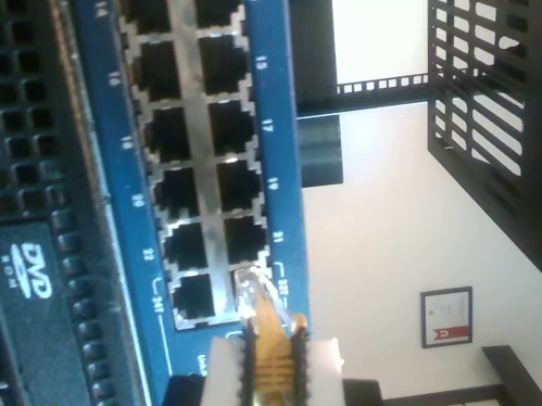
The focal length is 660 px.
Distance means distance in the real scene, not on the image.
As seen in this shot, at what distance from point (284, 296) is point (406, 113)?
3177 millimetres

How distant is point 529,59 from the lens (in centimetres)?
37.3

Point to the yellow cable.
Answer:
(273, 384)

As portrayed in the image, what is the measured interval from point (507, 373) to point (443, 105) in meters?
3.778

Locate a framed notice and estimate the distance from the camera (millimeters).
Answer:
[446,316], 3997 millimeters

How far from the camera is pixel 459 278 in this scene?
12.013ft

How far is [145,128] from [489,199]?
1.196 feet

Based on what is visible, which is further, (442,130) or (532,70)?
(442,130)

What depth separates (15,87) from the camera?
0.132 m

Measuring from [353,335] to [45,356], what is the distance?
370.1 cm

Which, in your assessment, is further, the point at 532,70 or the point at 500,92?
the point at 500,92

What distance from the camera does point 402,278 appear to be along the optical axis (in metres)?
3.591

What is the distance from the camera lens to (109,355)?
15.8 cm

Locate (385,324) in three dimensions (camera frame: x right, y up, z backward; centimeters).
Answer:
(65.3, -69.3, -377.6)

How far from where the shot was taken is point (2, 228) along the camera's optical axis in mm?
142

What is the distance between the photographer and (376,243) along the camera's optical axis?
11.398 feet

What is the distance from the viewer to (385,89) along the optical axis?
895 millimetres

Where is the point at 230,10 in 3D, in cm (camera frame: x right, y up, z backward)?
(-0.8, 4.0, -13.9)

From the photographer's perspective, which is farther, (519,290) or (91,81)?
(519,290)

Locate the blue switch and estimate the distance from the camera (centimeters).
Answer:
[285,114], 14.9 centimeters
